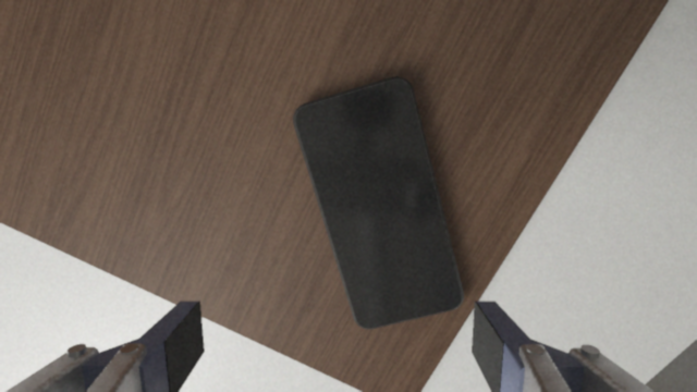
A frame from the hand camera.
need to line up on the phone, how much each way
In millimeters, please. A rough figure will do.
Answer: right 22 mm and up 29 mm
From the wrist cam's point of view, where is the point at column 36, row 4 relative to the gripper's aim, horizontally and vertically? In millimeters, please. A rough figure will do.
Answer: left 174 mm and up 140 mm
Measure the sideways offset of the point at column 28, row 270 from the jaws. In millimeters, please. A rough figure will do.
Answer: left 210 mm
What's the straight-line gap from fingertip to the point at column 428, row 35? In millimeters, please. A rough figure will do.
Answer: roughly 161 mm
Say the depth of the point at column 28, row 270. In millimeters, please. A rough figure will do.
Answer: roughly 260 mm
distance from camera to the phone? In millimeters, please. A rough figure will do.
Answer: roughly 228 mm
